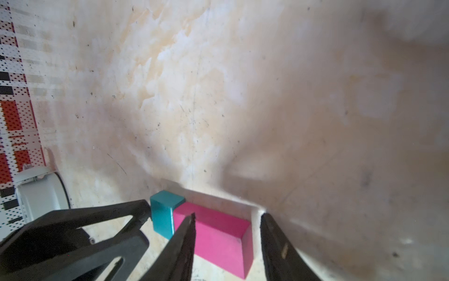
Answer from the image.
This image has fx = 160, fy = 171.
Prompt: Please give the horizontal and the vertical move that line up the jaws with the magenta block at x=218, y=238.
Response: Left by 5 mm, down by 11 mm

